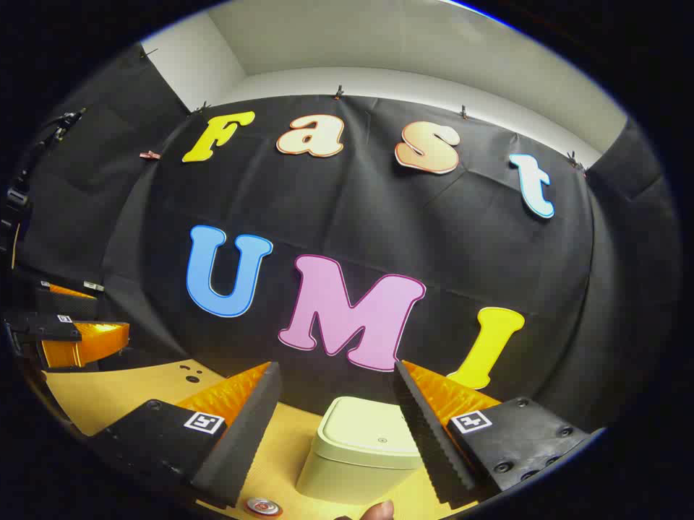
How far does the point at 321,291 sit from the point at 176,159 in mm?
831

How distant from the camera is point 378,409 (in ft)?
1.272

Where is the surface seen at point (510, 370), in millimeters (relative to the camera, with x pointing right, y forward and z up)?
(490, 483, -363)

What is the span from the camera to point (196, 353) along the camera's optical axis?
0.700 m

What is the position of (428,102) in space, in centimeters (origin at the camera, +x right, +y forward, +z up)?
(32.6, 66.9, 70.4)

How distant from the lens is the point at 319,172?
25.09 inches

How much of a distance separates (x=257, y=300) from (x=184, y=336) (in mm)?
418

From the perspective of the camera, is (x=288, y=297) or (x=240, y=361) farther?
(x=240, y=361)

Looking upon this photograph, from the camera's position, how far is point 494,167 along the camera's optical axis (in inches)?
22.30

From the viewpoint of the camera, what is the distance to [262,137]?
0.659m

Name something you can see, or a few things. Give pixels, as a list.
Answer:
- pale green bin (365, 448)
- wooden table (112, 393)

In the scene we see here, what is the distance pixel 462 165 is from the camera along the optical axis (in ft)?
1.904

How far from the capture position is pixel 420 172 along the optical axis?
597mm

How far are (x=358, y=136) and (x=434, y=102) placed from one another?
1.345 feet

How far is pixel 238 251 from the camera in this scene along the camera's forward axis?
0.621 meters

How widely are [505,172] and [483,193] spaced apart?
5.96 inches

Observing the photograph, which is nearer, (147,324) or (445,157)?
(445,157)
